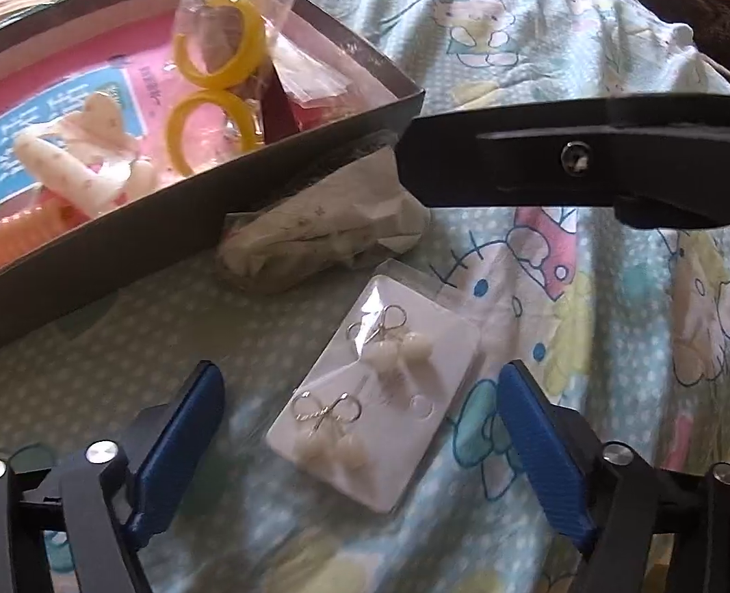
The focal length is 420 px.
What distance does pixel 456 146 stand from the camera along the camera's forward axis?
0.073m

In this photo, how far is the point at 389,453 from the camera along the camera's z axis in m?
0.109

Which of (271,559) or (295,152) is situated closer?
(271,559)

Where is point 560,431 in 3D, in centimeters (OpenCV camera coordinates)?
(4.3, 3.0, 8.2)

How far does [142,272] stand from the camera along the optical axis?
133mm

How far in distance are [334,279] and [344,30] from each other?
122 mm

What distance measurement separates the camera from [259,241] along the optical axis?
0.402ft

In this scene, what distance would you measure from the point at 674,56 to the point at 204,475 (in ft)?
1.839

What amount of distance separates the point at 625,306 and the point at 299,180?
135mm

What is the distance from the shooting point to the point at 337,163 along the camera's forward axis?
138 mm

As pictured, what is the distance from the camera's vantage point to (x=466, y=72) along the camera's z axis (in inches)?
8.89

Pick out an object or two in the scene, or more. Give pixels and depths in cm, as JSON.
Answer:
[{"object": "earring card", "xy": [376, 407], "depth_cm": 11.3}, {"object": "cream bow clip", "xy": [99, 148], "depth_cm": 12.6}, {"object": "orange comb", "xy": [10, 236], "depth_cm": 11.6}]

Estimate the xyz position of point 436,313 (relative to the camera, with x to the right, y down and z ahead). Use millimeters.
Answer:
(22, 5, 130)

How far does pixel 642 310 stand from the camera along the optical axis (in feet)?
0.484

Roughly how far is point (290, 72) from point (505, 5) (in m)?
0.262

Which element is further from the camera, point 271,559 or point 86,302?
point 86,302

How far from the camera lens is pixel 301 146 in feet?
0.420

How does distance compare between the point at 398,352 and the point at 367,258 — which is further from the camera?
the point at 367,258
